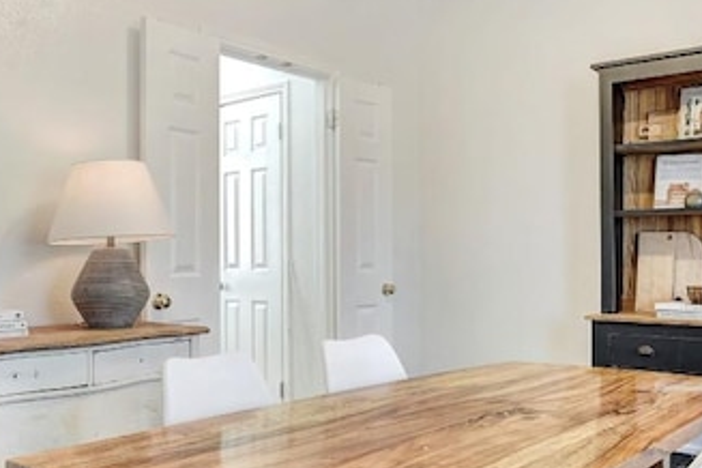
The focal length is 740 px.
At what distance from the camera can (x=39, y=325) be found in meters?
2.59

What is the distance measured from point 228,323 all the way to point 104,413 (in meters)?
2.24

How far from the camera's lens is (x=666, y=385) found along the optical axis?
204 cm

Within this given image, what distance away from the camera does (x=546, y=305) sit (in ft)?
12.8

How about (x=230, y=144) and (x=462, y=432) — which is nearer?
(x=462, y=432)

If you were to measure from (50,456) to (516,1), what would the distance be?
355cm

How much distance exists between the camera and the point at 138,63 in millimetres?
2960

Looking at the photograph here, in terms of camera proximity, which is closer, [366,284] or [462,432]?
[462,432]

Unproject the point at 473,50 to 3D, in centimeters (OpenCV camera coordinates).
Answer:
(69, -103, 426)

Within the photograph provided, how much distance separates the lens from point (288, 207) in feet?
13.5

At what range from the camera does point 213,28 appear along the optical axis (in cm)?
326

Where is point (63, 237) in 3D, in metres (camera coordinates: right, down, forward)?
(-0.95, 0.01, 2.44)

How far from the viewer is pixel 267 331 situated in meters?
4.24

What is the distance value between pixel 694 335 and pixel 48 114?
2.65 meters

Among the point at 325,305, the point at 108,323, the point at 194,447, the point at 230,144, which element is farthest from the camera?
the point at 230,144

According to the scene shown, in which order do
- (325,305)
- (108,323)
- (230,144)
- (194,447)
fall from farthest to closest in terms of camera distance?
(230,144) → (325,305) → (108,323) → (194,447)

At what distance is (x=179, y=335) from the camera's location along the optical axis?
2.49 metres

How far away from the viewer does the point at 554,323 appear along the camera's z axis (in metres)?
3.88

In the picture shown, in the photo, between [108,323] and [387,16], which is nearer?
[108,323]

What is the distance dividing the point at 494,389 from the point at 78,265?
1.62m

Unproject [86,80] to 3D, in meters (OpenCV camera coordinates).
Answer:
(-0.98, -0.57, 2.79)

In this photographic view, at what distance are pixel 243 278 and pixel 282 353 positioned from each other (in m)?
0.55

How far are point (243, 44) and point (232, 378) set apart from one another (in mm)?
1932
